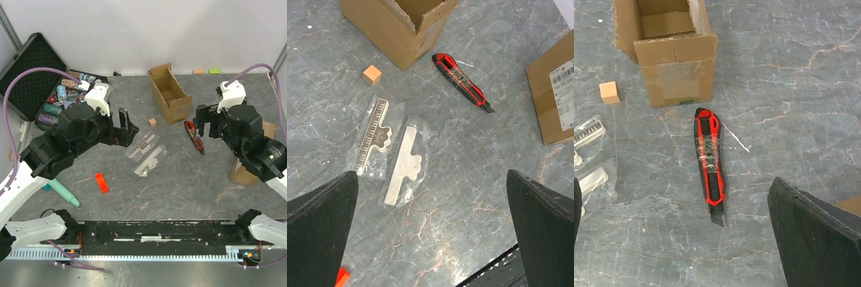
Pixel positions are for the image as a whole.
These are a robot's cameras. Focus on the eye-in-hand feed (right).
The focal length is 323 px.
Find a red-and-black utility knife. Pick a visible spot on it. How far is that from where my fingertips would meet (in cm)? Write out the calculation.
Where the fingertips would meet: pixel (674, 183), depth ≈ 15.0 cm
Red-and-black utility knife: pixel (709, 167), depth ≈ 44.6 cm
Forward = object depth - fingertip depth = 44.6 - 15.0 = 29.6 cm
Right of the fingertips ≈ 4.4 cm
Down from the fingertips ≈ 1.1 cm
Total distance = sqrt(forward^2 + right^2 + down^2) = sqrt(29.6^2 + 4.4^2 + 1.1^2) = 29.9 cm
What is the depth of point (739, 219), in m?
0.44
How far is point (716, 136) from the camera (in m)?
0.46
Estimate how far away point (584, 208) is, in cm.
45.2
